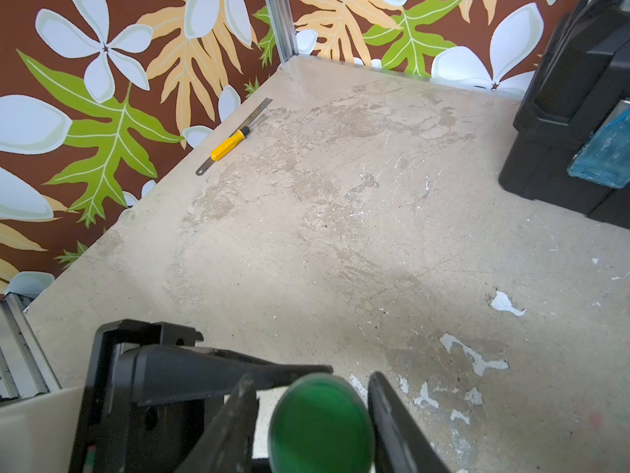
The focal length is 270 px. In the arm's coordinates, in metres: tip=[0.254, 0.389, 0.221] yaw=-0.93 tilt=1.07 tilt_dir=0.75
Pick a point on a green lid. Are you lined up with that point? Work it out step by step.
Green lid: at (322, 423)
Going straight down, the gripper lands at: (311, 388)
Error right in the image ≈ 0.006 m
Error up in the image ≈ -0.009 m
Image right, in the arm's axes = (cos(yaw), sin(yaw)) = (cos(-0.93), sin(-0.93)) = (0.598, -0.802)
Image up, in the arm's axes = (-sin(yaw), cos(yaw)) = (0.802, 0.598)
Move = error right × image right + error up × image up = 0.006 × (0.598, -0.802) + (-0.009) × (0.802, 0.598) = (-0.004, -0.010) m
New position = tip + move = (0.254, 0.389) + (-0.004, -0.010) = (0.250, 0.379) m
Distance to move = √((-0.004)² + (-0.010)²) = 0.011 m
Lined up (within 0.02 m)? 0.011 < 0.02, so yes
